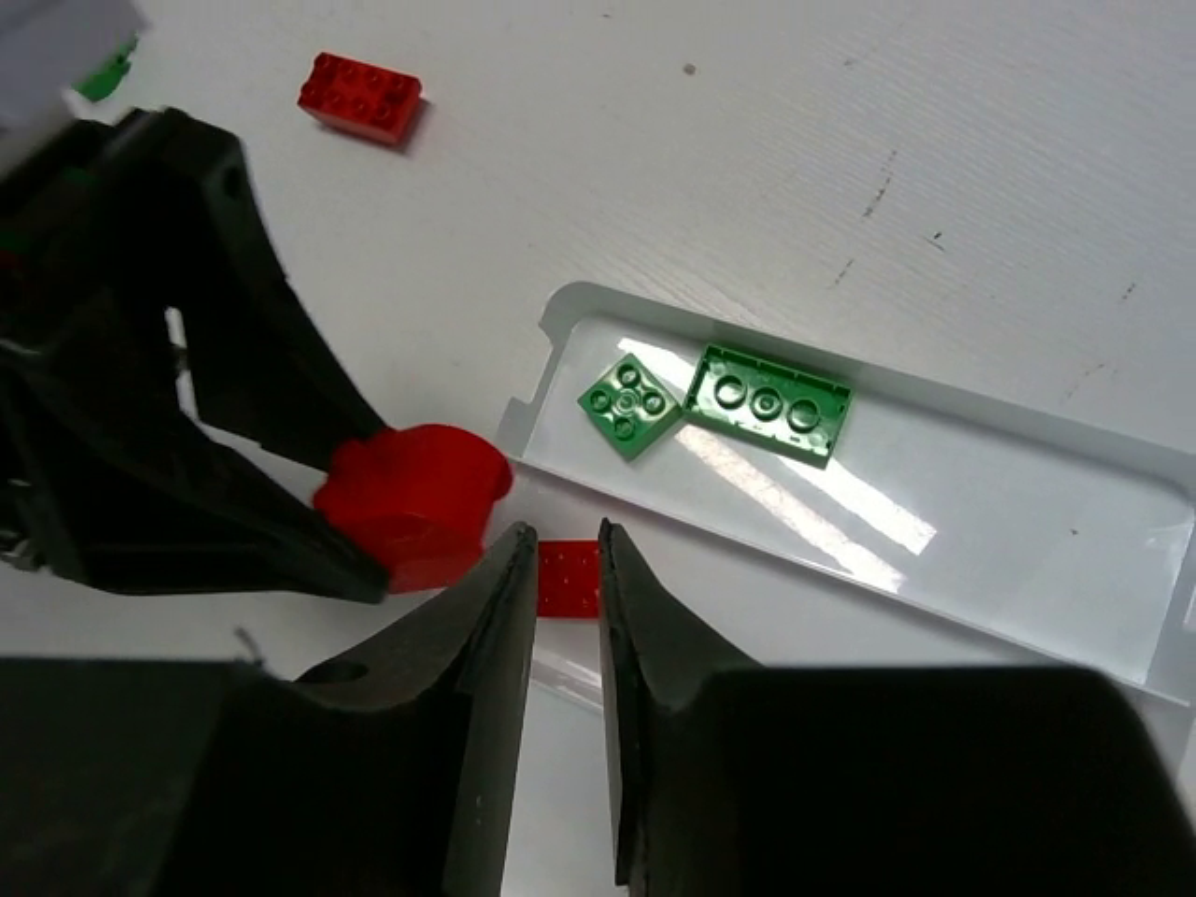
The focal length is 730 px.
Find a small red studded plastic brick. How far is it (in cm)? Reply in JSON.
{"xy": [367, 101], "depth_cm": 36.9}
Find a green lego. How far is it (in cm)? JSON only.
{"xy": [787, 410], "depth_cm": 30.0}
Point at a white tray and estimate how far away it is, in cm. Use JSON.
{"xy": [1028, 527], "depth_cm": 28.0}
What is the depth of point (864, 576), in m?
0.292
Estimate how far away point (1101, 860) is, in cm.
2.9
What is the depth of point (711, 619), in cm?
30.4
